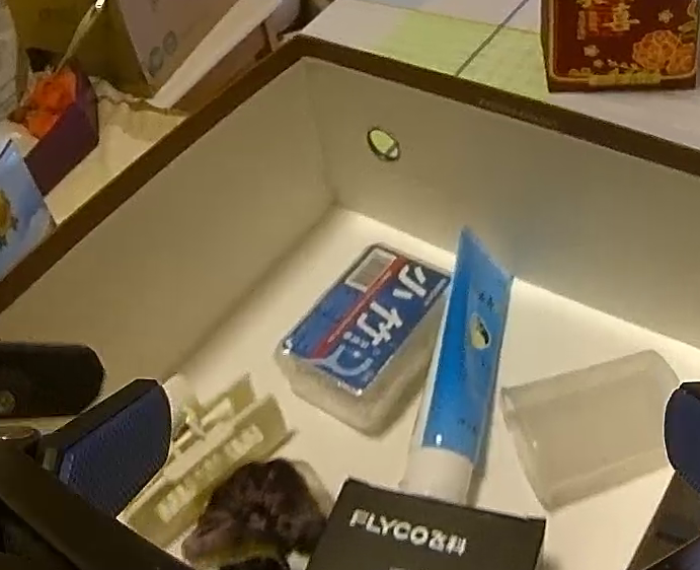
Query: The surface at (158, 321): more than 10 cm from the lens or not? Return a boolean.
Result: true
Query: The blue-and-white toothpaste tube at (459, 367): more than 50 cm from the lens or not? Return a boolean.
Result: false
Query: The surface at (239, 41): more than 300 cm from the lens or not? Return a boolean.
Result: false
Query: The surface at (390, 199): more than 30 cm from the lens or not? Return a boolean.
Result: true
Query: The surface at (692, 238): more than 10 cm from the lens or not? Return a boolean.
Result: true
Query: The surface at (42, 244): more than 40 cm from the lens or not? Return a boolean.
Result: false
